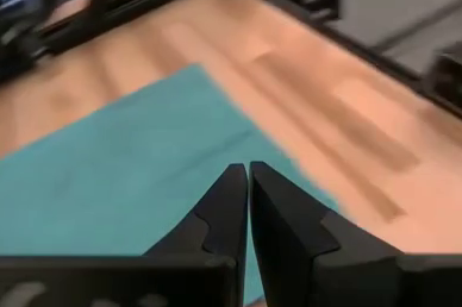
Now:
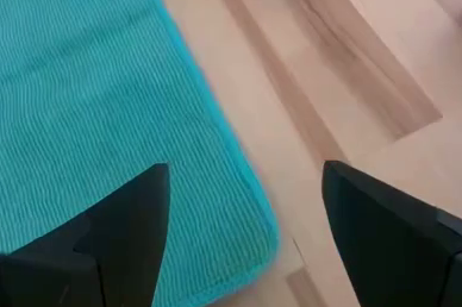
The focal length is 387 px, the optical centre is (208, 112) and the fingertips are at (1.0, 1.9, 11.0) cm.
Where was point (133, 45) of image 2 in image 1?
[249, 147]
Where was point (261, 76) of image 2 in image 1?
[321, 156]
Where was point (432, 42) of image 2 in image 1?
[407, 127]
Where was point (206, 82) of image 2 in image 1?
[294, 160]
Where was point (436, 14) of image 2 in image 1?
[405, 114]
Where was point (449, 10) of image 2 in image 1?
[411, 111]
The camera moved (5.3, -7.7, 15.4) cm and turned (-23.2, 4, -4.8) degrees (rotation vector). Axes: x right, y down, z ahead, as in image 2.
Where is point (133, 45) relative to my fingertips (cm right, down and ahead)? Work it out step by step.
Match in image 1: (249, 147)
Lens distortion: small
With the camera's turn undone = (249, 147) rotated by (23.2, -4, 4.8) degrees = (226, -11)
Disparity in x = 226 - 133 = 93 px
Pixels from centre = 226 - 208 = 18 px
Depth = (focal length * move right - pixels from centre * move ahead) / disparity = (387 * 5.3 - 18 * 15.4) / 93 = (2051.1 - 277.2) / 93 = 1773.9 / 93 = 19.1 cm
Right of the camera = (x - centre x) * depth / focal length = (133 - 208) * 19.1 / 387 = -3.7 cm
Down from the camera = (y - centre y) * depth / focal length = (45 - 112) * 19.1 / 387 = -3.3 cm
From the fingertips = (right, down, depth) - fingertips = (-3.7, -3.3, 19.1) - (1.0, 1.9, 11.0) = (-4.7, -5.2, 8.1) cm
Between the fingers? no
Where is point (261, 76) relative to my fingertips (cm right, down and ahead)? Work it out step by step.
Match in image 1: (321, 156)
Lens distortion: small
With the camera's turn undone = (321, 156) rotated by (23.2, -4, 4.8) degrees = (298, 5)
Disparity in y = 5 - 76 = -71 px
Pixels from centre = 5 - 112 = -107 px
Depth = (focal length * move down - pixels from centre * move ahead) / disparity = (387 * (-7.7) - (-107) * 15.4) / (-71) = (-2979.9 - (-1647.8)) / (-71) = -1332.1 / (-71) = 18.8 cm
Right of the camera = (x - centre x) * depth / focal length = (261 - 208) * 18.8 / 387 = 2.6 cm
Down from the camera = (y - centre y) * depth / focal length = (76 - 112) * 18.8 / 387 = -1.7 cm
From the fingertips = (right, down, depth) - fingertips = (2.6, -1.7, 18.8) - (1.0, 1.9, 11.0) = (1.6, -3.6, 7.8) cm
Between the fingers? no
